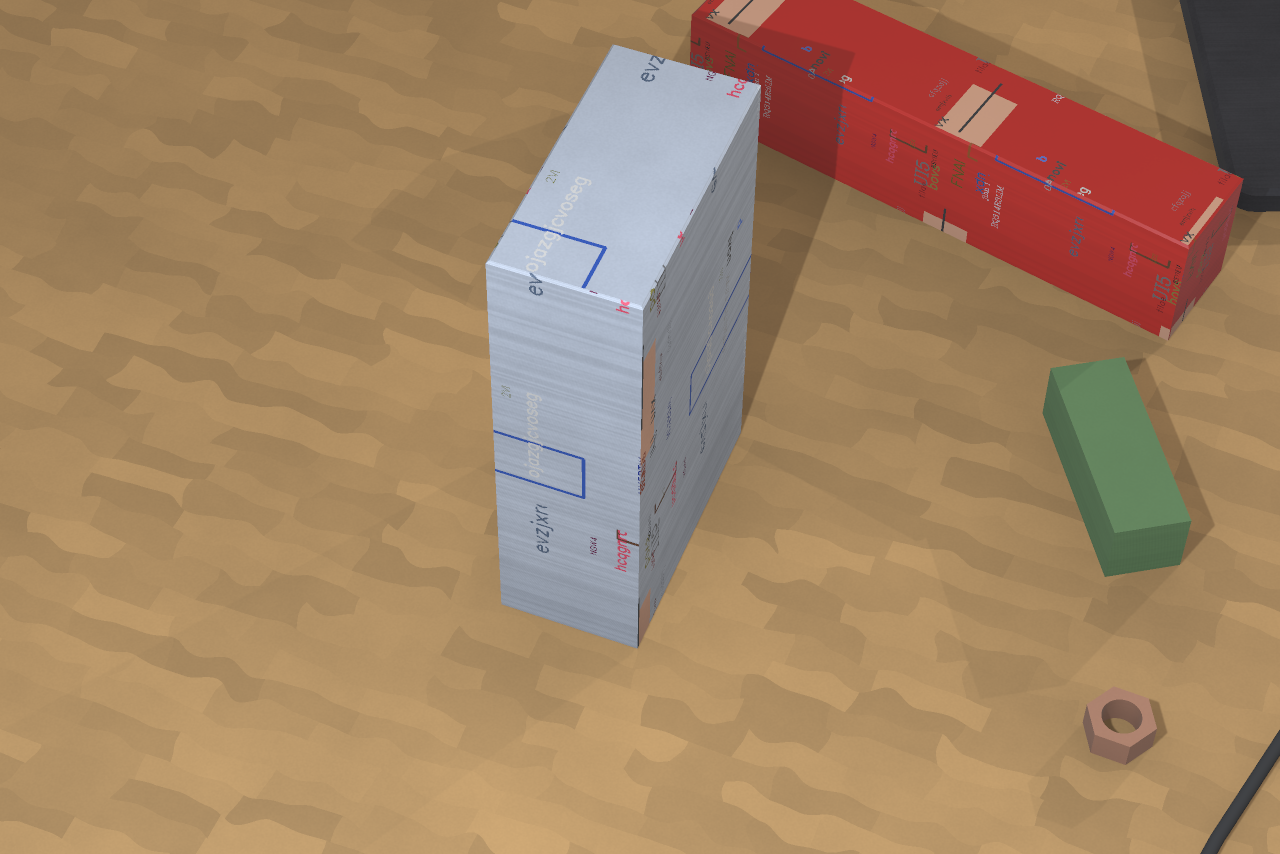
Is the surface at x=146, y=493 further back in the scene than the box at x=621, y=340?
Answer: Yes.
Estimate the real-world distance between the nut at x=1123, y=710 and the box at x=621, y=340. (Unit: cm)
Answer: Approximately 21.0cm.
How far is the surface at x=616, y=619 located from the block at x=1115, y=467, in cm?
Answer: Approximately 16.8cm.
